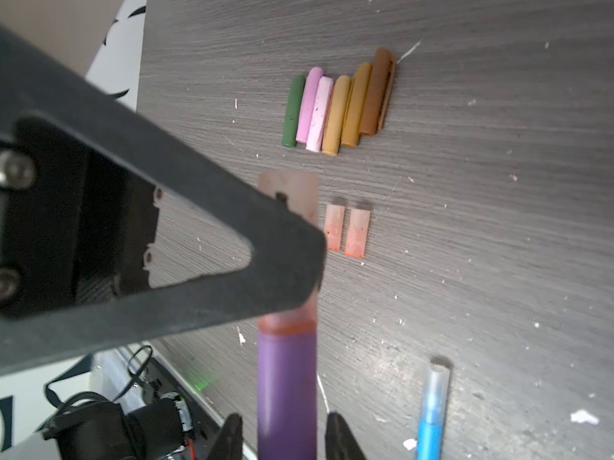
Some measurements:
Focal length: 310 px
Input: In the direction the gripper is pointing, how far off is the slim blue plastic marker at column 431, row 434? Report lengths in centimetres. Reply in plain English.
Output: The forward offset of the slim blue plastic marker at column 431, row 434 from the gripper's fingertips along the tool axis is 7.7 centimetres.
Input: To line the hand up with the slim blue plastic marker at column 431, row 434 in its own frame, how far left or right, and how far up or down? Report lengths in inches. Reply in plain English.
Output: In the gripper's frame, pointing the fingers straight at the slim blue plastic marker at column 431, row 434 calls for a shift of 3.8 inches to the right and 4.5 inches down.
